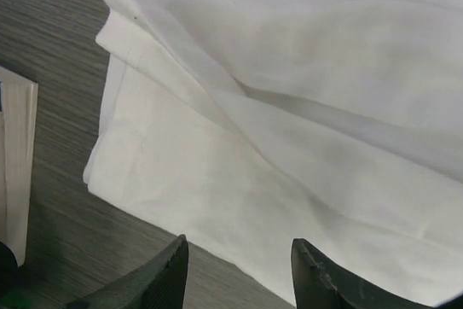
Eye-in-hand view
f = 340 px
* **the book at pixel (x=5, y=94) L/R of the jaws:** left
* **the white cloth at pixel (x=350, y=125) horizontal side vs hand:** right
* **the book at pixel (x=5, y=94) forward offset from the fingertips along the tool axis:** 8.8 cm
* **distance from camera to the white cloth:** 15.7 cm
